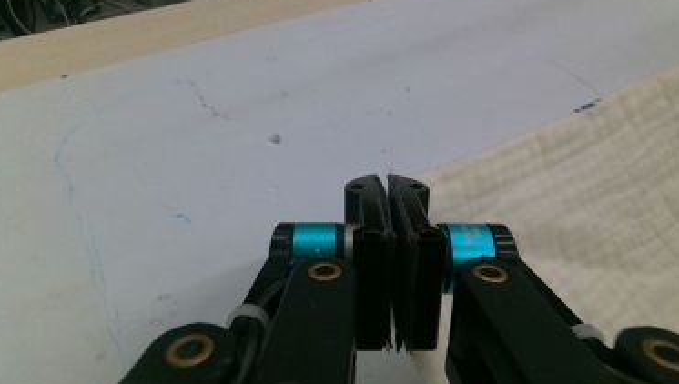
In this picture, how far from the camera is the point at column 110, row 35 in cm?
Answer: 24.2 cm.
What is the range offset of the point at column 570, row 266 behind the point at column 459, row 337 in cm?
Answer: 9.7 cm.
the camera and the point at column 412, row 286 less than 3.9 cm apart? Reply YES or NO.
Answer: NO.
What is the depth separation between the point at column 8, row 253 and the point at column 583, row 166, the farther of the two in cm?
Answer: 5.0 cm.
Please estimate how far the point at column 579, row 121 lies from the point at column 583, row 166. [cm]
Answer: 3.7 cm.
